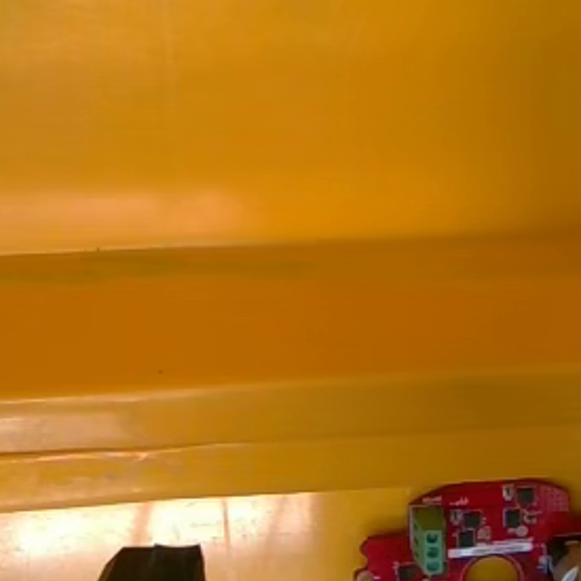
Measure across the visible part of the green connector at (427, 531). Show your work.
Physical span ≈ 2.2 cm
Opposite edges: (427, 505), (427, 575)
Apparent span = 575 − 505 = 70 px
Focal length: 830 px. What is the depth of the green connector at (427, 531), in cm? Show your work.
Depth = focal length × physical span ÷ apparent span = 830 × 2.2 ÷ 70 = 26.1 cm
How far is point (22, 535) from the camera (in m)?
0.268
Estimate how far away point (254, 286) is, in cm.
22.5
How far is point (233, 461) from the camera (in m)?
0.189
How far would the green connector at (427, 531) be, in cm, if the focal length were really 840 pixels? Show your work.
Depth = focal length × physical span ÷ apparent span = 840 × 2.2 ÷ 70 = 26.4 cm
